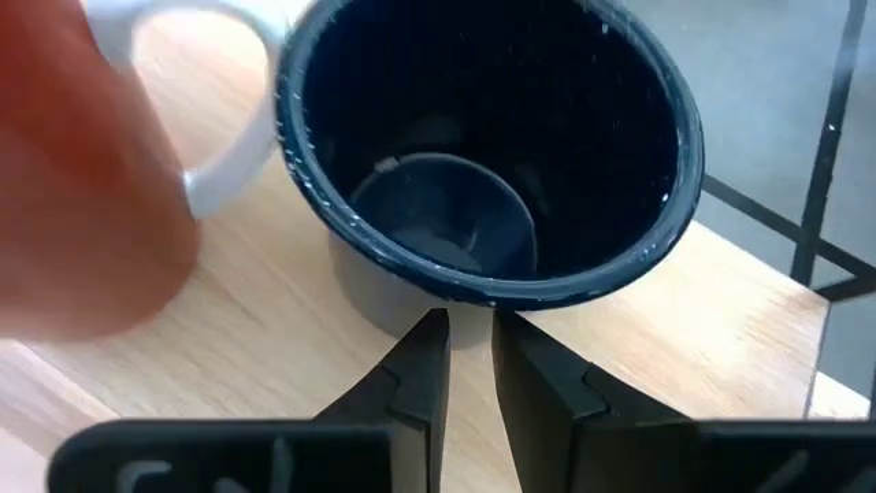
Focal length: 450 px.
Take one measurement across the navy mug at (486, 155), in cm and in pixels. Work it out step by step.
Real size ≈ 9.1 cm
Edges: (284, 155), (702, 155)
Size in pixels = 702 − 284 = 418 px
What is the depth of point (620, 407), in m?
0.06
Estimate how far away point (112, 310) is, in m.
0.14
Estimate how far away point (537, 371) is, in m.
0.07
